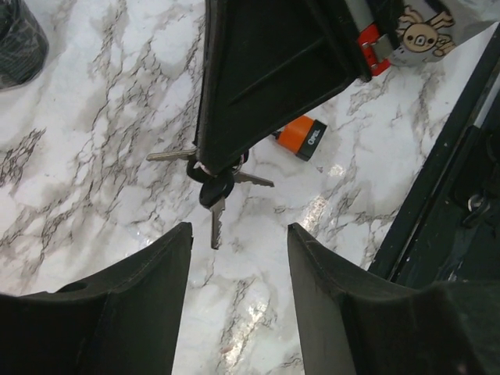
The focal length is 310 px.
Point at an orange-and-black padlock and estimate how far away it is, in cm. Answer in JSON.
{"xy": [301, 136], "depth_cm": 33.7}
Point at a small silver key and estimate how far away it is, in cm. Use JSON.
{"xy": [186, 154], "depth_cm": 16.0}
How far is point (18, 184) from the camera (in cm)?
30.4
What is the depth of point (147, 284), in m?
0.088
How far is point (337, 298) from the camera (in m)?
0.065
